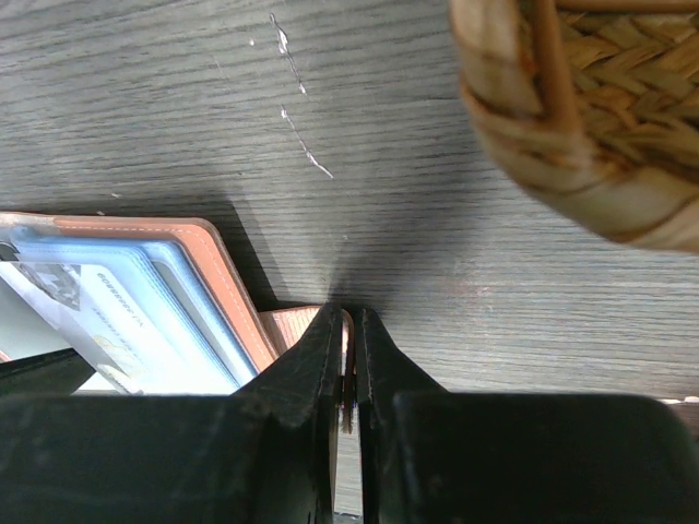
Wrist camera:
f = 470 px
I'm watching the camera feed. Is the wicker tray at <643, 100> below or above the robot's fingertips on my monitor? above
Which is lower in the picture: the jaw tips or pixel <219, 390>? pixel <219, 390>
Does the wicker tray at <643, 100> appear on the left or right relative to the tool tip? right
